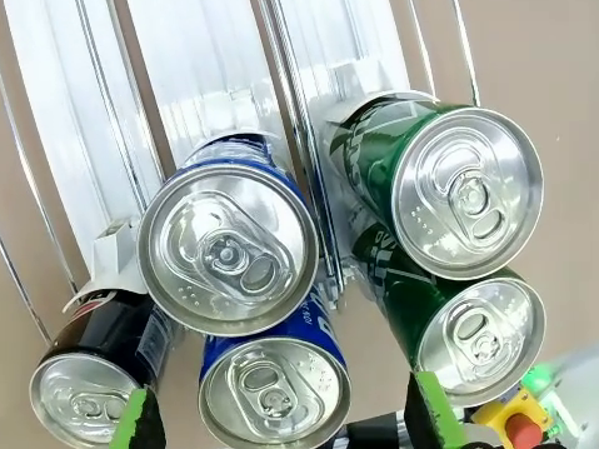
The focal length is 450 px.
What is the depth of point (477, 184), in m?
0.121
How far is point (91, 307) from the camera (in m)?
0.197
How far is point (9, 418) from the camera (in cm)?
33.5
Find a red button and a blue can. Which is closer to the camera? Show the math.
Red button: pixel (525, 433), depth ≈ 41.6 cm
Blue can: pixel (275, 387), depth ≈ 14.7 cm
Depths: 14.7 < 41.6
Closer to the camera: blue can
